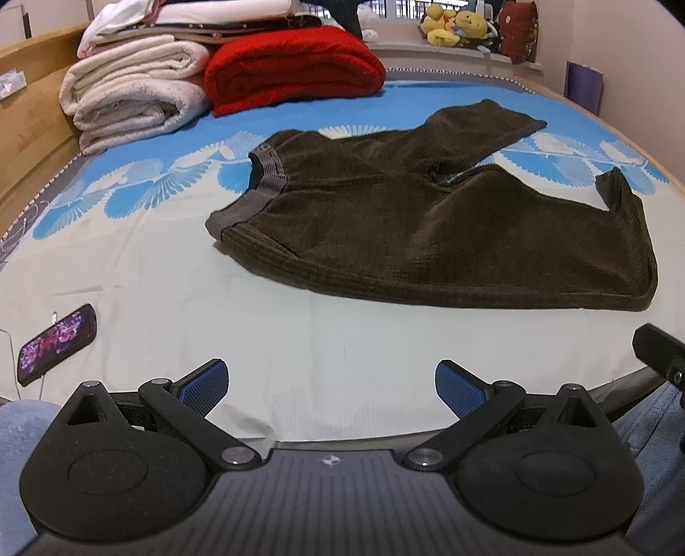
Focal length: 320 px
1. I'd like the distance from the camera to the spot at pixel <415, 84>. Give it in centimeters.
99.5
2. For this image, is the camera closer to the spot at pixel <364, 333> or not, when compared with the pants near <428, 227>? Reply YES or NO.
YES
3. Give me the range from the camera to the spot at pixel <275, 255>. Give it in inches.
13.8
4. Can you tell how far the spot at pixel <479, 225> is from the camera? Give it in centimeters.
38.0
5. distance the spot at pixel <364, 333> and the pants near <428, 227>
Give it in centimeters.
17.0
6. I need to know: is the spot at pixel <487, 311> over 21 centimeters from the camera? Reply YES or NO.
YES
